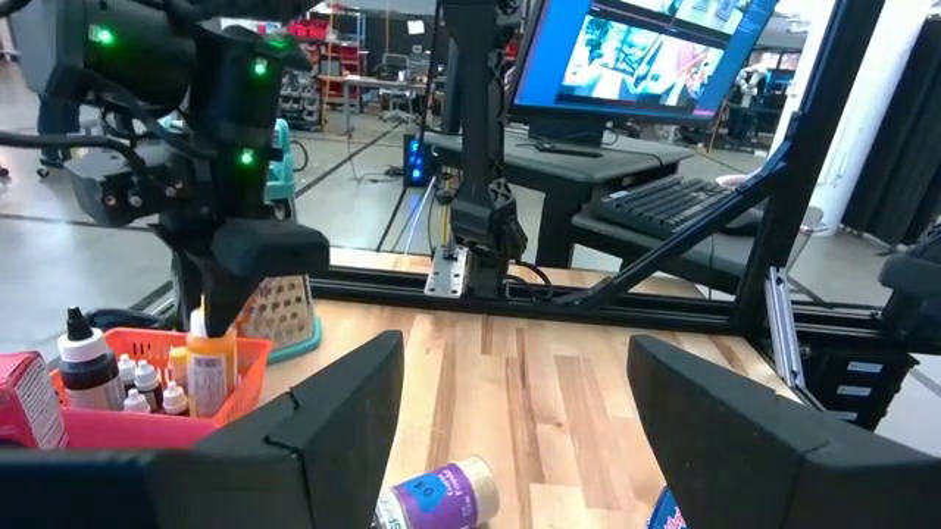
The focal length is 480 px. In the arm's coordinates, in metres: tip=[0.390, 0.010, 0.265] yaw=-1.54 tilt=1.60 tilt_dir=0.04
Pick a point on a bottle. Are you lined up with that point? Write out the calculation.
Bottle: at (209, 366)
Going straight down, the gripper lands: below the image
Gap right in the image ≈ -0.204 m
Gap up in the image ≈ 0.226 m
Image right, in the arm's axes = (cos(yaw), sin(yaw)) = (cos(-1.54), sin(-1.54)) = (0.031, -1.000)
Image up, in the arm's axes = (-sin(yaw), cos(yaw)) = (1.000, 0.031)
Move = gap right * image right + gap up * image up = -0.204 * (0.031, -1.000) + 0.226 * (1.000, 0.031) = (0.220, 0.211) m
Target = tip + move = (0.390, 0.010) + (0.220, 0.211) = (0.610, 0.221) m
Length of the move = sqrt(0.220^2 + 0.211^2) = 0.305 m
Lined up (within 0.02 m)? 0.305 >= 0.02, so no
